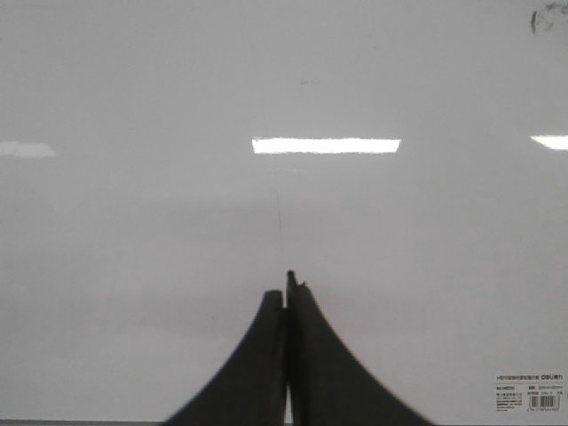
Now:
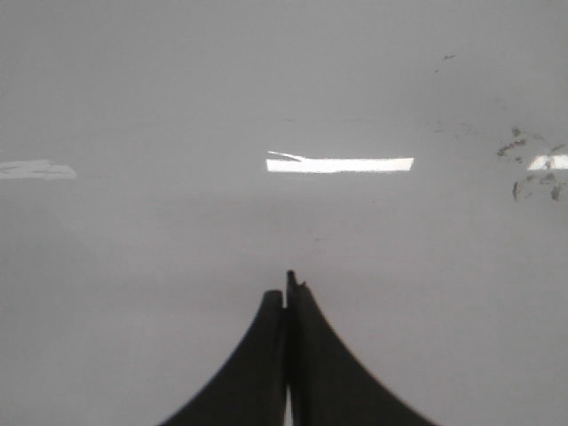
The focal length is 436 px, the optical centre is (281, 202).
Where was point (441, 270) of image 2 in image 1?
[447, 117]
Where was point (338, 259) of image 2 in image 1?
[327, 106]
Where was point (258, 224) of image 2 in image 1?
[232, 65]
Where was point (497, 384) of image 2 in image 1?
[509, 250]
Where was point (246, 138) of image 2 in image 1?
out of view
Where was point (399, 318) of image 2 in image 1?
[397, 174]
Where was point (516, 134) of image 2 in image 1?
out of view
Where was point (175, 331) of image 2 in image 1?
[134, 194]
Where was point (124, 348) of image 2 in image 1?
[73, 214]
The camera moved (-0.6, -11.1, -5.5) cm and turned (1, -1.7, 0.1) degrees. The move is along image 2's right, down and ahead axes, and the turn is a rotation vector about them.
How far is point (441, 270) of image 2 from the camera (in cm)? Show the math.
In image 1: (447, 117)
Lens distortion: small
With the camera's turn undone = (447, 117) rotated by (-1, 1.7, -0.1) degrees = (461, 124)
Shift in y = 124 - 270 = -146 px
Pixels from centre = 124 - 202 = -78 px
Depth = (focal length * move down - pixels from centre * move ahead) / shift = (436 * (-11.1) - (-78) * (-5.5)) / (-146) = (-4839.6 - 429) / (-146) = -5268.6 / (-146) = 36.1 cm
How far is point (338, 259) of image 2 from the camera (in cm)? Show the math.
In image 1: (327, 106)
Lens distortion: small
With the camera's turn undone = (327, 106) rotated by (-1, 1.7, -0.1) degrees = (340, 114)
Shift in y = 114 - 259 = -145 px
Pixels from centre = 114 - 202 = -88 px
Depth = (focal length * move down - pixels from centre * move ahead) / shift = (436 * (-11.1) - (-88) * (-5.5)) / (-145) = (-4839.6 - 484) / (-145) = -5323.6 / (-145) = 36.7 cm
